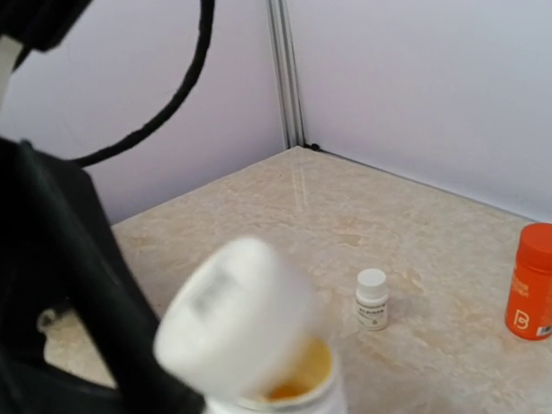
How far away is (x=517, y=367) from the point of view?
1.274 feet

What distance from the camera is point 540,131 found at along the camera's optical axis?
0.57m

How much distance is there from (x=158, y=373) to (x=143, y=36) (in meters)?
0.76

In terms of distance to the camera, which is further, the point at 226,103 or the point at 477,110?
the point at 226,103

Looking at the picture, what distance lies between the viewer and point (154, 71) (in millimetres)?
767

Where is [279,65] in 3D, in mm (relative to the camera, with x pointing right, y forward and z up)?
(8, 924, 292)

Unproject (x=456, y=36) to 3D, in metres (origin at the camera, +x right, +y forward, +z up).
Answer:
(0.260, 0.617, 0.246)

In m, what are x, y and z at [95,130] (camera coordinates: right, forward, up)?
(-0.302, 0.731, 0.129)

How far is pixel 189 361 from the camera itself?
0.07 metres

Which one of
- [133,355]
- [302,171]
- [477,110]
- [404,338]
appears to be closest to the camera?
[133,355]

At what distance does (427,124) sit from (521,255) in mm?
377

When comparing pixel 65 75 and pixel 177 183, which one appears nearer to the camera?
pixel 65 75

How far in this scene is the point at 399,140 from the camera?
785mm

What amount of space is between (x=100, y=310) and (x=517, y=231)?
2.003 feet

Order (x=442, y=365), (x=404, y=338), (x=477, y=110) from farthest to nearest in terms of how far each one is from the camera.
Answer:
(x=477, y=110) > (x=404, y=338) > (x=442, y=365)

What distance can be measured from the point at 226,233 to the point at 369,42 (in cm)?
40.1

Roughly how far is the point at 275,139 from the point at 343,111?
7.22 inches

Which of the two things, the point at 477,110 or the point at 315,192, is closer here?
the point at 477,110

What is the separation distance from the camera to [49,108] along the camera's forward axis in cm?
67.2

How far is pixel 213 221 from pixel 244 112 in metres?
0.30

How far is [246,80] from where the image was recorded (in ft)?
2.94

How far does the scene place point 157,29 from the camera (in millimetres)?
746

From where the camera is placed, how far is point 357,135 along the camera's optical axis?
864 mm
